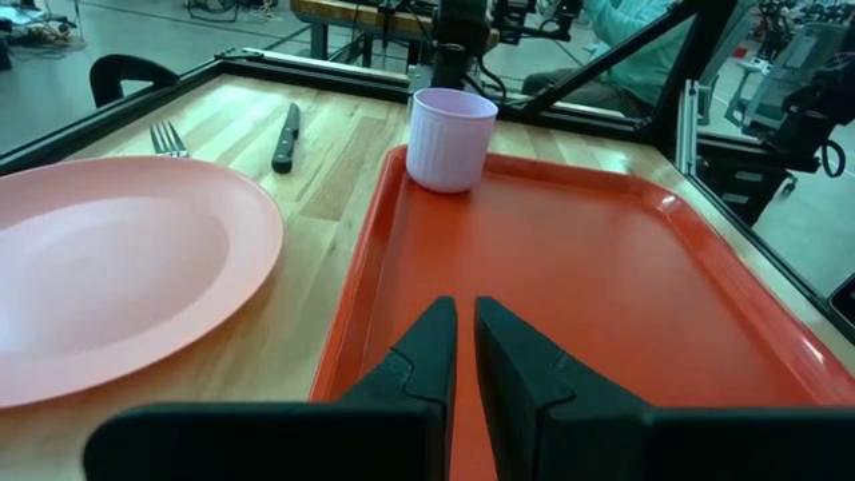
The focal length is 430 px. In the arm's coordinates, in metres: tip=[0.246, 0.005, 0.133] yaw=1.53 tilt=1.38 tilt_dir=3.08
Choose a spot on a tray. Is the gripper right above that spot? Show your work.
Tray: at (575, 267)
Spot straight below the gripper: below the image
Gap right in the image: about 0.138 m
Gap up in the image: about 0.243 m
Image right, in the arm's axes = (cos(yaw), sin(yaw)) = (cos(1.53), sin(1.53)) = (0.041, 0.999)
Image up, in the arm's axes = (-sin(yaw), cos(yaw)) = (-0.999, 0.041)
Move = gap right * image right + gap up * image up = 0.138 * (0.041, 0.999) + 0.243 * (-0.999, 0.041) = (-0.237, 0.148) m
Goal = tip + move = (0.246, 0.005) + (-0.237, 0.148) = (0.009, 0.153) m
Distance to move = sqrt((-0.237)^2 + 0.148^2) = 0.279 m
Lined up (within 0.02 m)? 0.279 >= 0.02, so no
